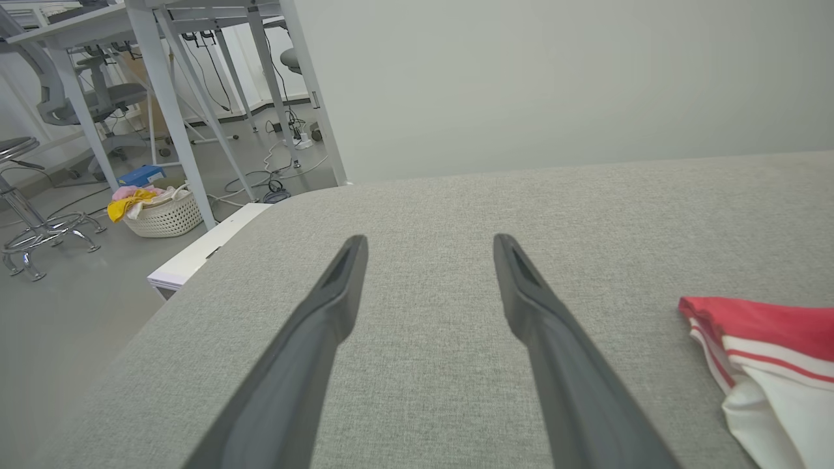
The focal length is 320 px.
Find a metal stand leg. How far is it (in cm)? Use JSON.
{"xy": [221, 43], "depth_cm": 203.3}
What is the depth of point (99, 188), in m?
2.09
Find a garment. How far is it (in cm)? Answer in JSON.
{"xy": [765, 341], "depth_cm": 16.3}
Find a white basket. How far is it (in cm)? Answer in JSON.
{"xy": [166, 220], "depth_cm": 119.9}
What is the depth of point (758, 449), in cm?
14.5
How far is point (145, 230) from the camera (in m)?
1.22
